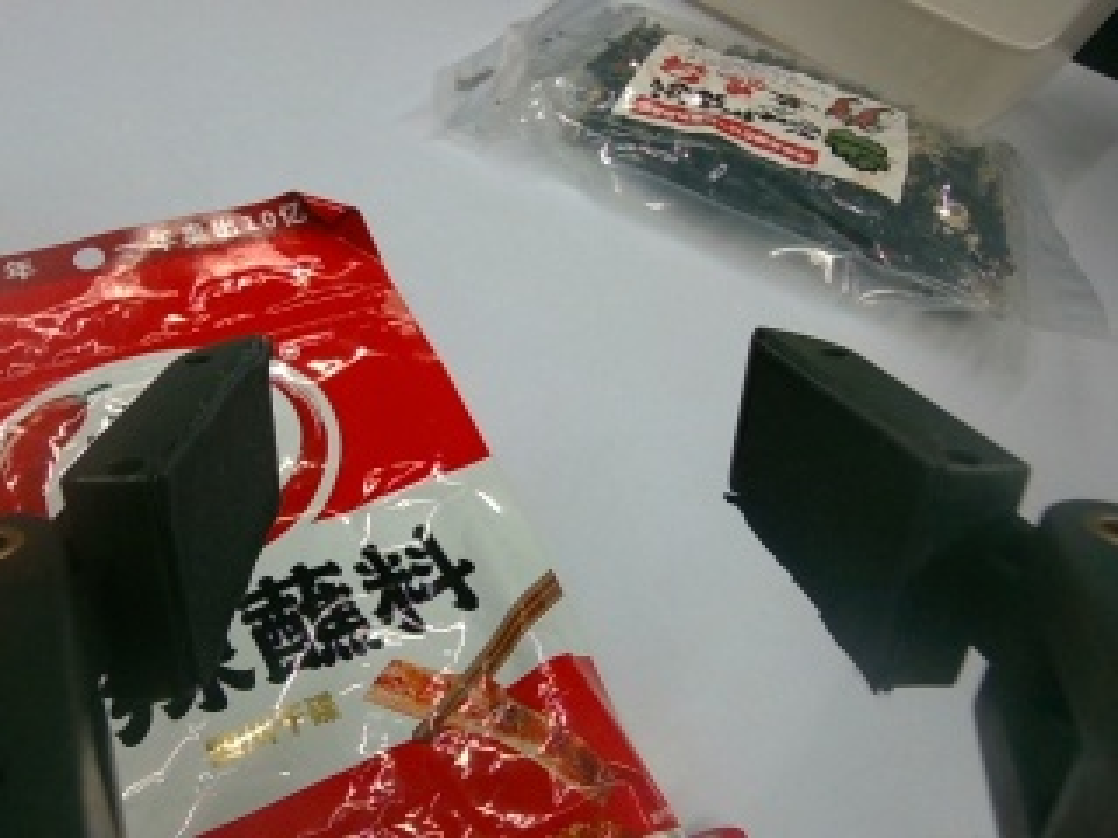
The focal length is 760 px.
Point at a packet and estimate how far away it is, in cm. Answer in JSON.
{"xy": [690, 120], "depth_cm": 31.9}
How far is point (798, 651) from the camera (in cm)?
19.2
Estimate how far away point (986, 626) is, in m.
0.074
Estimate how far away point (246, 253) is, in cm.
22.0
